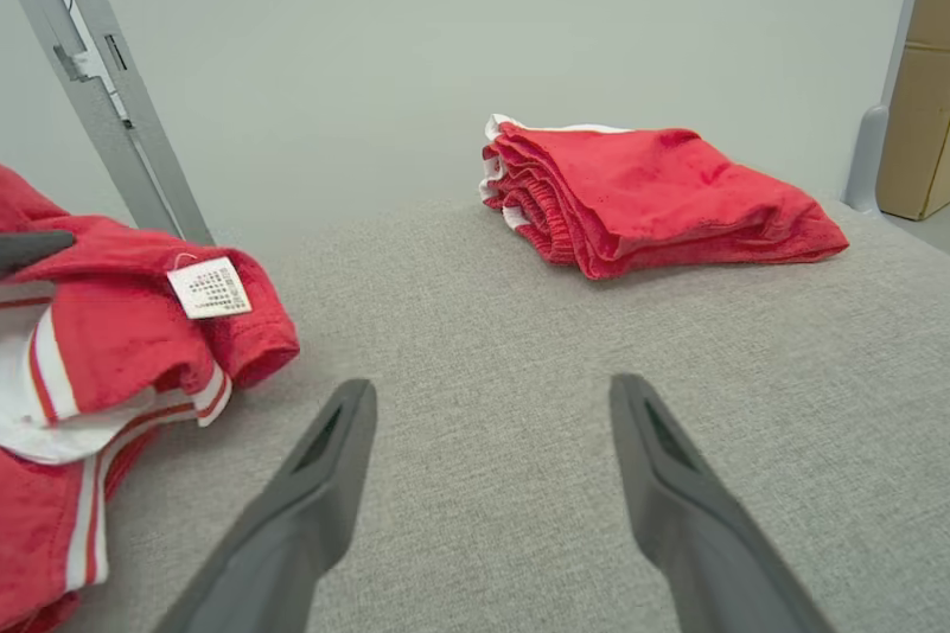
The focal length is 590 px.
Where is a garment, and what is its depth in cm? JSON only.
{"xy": [626, 200], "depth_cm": 30.7}
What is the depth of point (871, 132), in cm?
86.8
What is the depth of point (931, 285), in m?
0.296
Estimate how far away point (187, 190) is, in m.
0.696
